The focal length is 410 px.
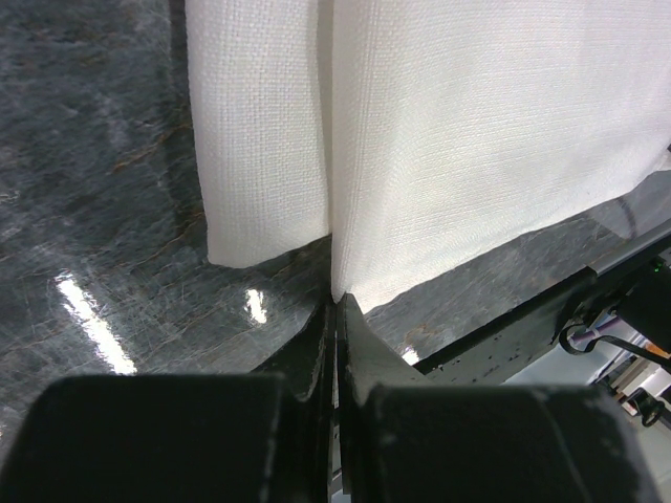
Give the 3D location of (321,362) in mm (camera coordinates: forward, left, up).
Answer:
(88, 4, -23)

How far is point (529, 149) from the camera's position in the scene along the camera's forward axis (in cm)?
15.2

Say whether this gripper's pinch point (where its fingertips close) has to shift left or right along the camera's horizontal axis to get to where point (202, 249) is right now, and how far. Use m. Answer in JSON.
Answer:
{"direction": "left", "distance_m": 0.035}

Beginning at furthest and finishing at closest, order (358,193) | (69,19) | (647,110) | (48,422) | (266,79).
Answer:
(647,110)
(358,193)
(266,79)
(69,19)
(48,422)

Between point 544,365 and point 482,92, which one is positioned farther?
point 544,365

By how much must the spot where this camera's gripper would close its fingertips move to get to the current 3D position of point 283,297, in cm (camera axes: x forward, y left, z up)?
(-1.0, 1.8, 0.4)

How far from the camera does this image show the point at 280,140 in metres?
0.097

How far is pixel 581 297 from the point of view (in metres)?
0.337

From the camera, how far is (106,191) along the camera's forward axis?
8.6cm

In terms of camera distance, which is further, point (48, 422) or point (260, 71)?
point (260, 71)

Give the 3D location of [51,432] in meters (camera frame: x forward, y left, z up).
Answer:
(0.032, 0.023, -0.014)

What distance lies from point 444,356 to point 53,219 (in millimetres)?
235

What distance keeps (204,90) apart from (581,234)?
9.96 inches

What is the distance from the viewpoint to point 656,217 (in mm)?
329

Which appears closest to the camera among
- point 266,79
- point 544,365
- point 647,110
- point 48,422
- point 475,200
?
point 48,422

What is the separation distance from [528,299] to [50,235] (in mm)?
277

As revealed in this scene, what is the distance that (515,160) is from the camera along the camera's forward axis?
152 millimetres

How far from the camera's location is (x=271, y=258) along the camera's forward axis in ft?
0.408

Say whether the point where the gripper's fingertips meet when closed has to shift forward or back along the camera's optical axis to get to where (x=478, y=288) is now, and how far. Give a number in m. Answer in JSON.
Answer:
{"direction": "forward", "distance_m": 0.075}

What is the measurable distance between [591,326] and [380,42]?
1.272 ft

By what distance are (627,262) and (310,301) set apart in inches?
13.10

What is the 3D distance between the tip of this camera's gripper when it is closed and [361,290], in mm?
10

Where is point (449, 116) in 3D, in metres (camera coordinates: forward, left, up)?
(0.121, -0.032, 0.040)

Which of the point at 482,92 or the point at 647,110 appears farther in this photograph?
the point at 647,110

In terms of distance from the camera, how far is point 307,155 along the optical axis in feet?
0.343

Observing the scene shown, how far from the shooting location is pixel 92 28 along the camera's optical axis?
6.8 centimetres
